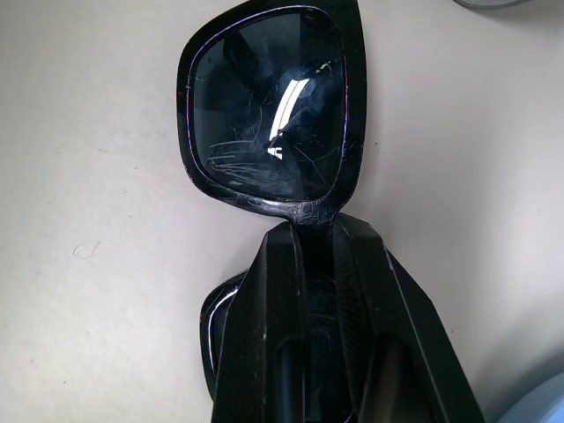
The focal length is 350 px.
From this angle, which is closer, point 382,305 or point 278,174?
point 382,305

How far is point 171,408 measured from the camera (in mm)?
112

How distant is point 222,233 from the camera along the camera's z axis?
117mm

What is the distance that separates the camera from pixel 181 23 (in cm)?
11.7

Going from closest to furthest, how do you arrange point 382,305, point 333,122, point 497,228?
point 382,305, point 333,122, point 497,228

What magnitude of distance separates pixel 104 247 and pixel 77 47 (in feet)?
0.215

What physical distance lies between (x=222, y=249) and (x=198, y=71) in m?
0.056

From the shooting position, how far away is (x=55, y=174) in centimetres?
10.9

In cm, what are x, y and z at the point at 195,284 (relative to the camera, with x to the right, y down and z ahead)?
(-2.7, 2.4, 11.5)

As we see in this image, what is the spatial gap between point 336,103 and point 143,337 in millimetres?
94

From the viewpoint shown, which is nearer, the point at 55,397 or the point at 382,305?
the point at 382,305

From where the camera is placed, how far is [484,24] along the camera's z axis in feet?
0.446

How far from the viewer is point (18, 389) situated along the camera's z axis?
0.344 ft

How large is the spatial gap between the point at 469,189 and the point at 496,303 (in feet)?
0.149

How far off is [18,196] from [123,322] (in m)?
0.052

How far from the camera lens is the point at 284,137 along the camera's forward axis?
9.6 centimetres

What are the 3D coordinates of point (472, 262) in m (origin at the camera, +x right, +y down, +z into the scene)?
(0.074, 0.019, 0.129)

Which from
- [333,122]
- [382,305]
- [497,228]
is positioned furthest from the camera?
[497,228]

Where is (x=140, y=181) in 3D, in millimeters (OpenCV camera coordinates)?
(-45, -10, 113)

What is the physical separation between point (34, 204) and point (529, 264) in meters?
0.181

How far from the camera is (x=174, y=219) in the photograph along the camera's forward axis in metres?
0.114

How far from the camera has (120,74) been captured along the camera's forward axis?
0.113 metres

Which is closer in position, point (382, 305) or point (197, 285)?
point (382, 305)
